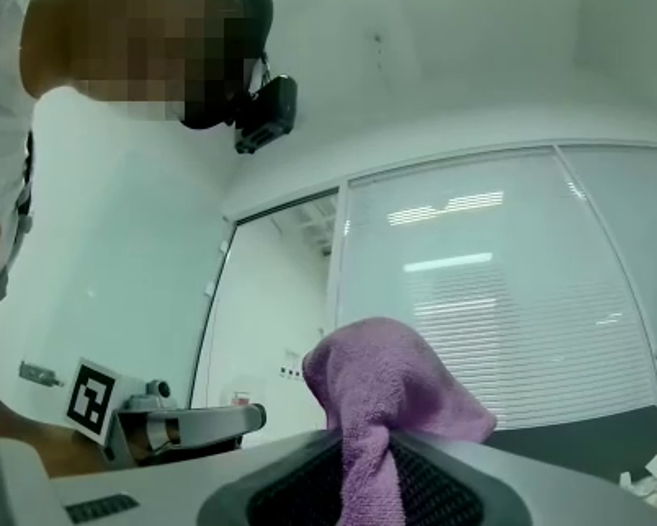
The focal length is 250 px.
depth of the cloth at (388, 376): 11 centimeters
the point at (241, 430) / the cloth at (388, 376) distance: 16 centimeters
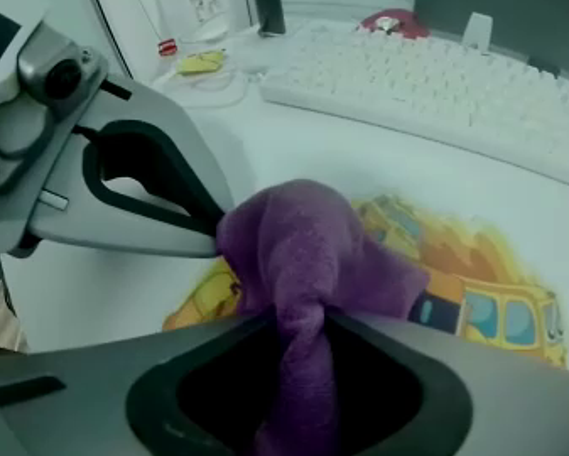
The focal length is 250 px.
depth of the cloth at (301, 257): 12 centimeters
the cloth at (301, 257) / the point at (291, 162) distance: 10 centimeters
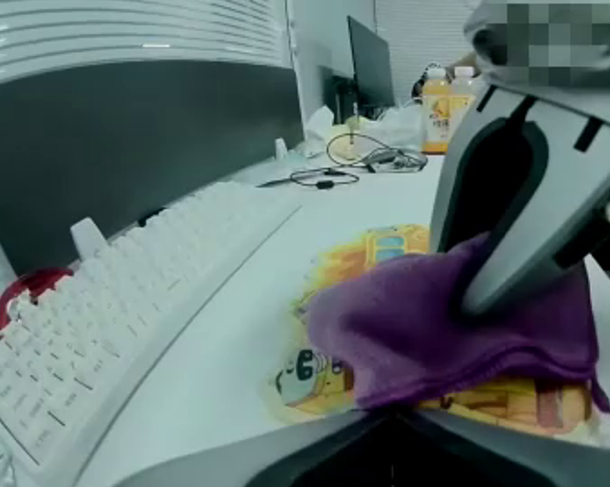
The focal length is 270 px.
depth of the cloth at (435, 334): 10 centimeters
the point at (240, 415) / the cloth at (435, 334) distance: 10 centimeters
